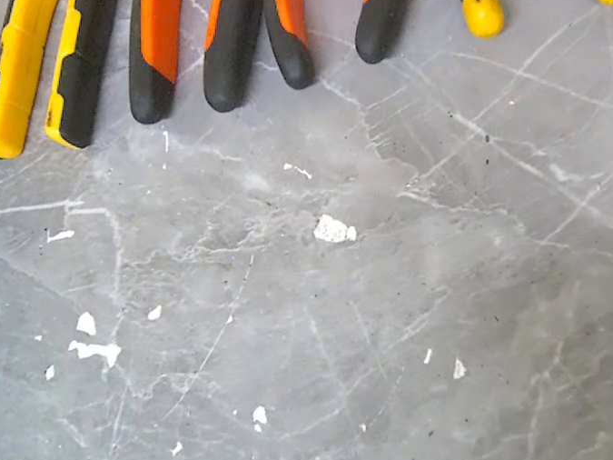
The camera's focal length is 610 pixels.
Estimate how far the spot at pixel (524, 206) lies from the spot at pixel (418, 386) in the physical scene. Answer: 0.058 metres.
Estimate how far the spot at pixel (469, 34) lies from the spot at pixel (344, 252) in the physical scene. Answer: 0.079 metres.
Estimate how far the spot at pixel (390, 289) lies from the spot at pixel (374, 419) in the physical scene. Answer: 0.036 metres.
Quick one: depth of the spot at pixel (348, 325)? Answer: 0.190 metres.
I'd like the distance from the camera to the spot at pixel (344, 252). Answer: 0.197 metres.
